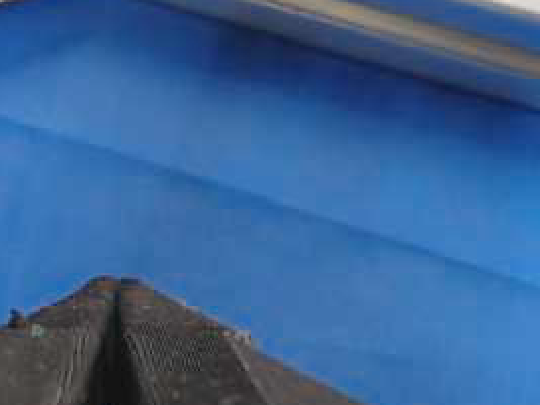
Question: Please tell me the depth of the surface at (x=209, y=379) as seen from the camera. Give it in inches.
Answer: Roughly 4 inches

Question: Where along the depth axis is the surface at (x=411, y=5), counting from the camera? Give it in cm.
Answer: Roughly 33 centimetres

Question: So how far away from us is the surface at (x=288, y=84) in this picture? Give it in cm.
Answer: Roughly 33 centimetres

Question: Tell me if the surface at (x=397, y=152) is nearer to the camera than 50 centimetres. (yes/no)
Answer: Yes

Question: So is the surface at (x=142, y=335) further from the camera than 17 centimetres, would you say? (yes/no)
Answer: No

